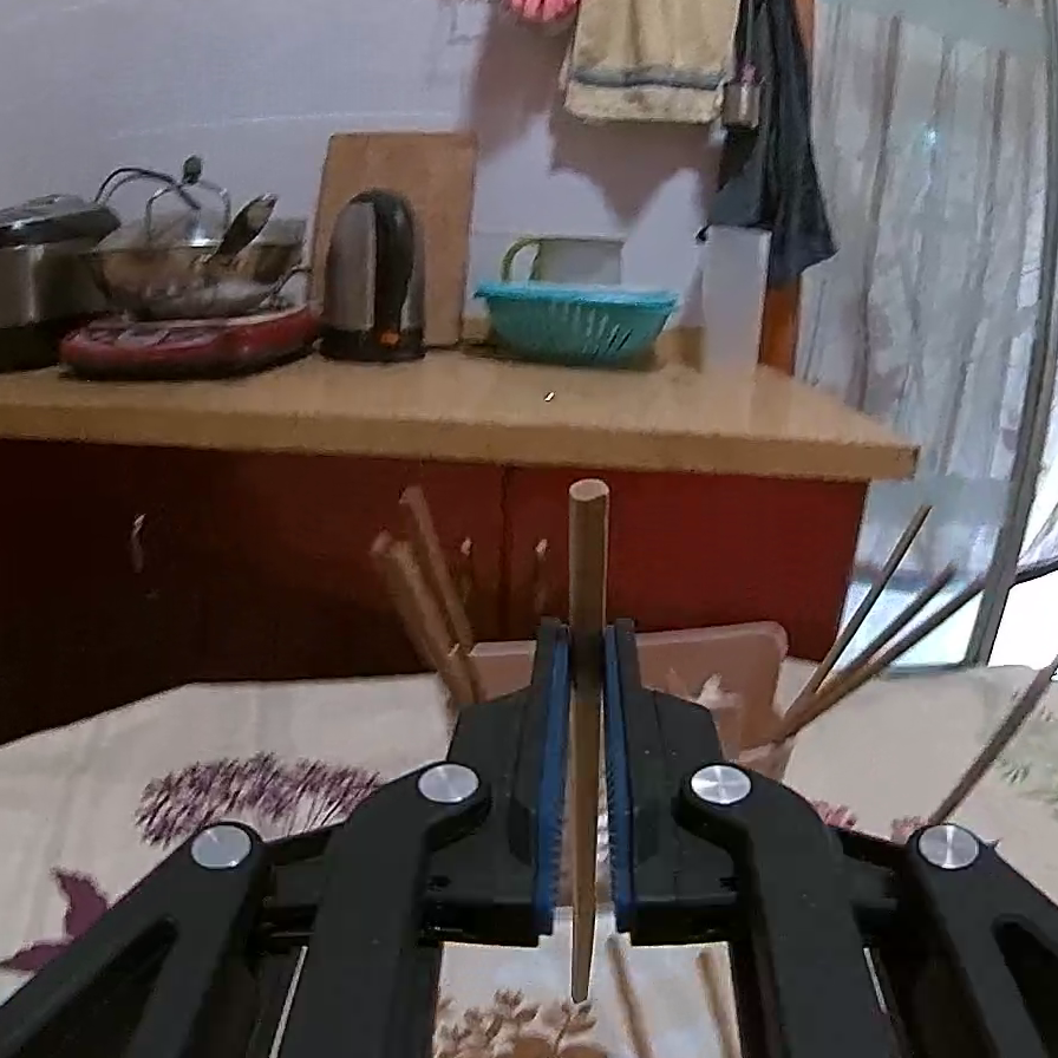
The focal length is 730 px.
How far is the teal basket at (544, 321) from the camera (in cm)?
99.9
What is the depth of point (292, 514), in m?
0.683
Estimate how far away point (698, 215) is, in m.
1.179
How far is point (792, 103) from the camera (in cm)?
103.4
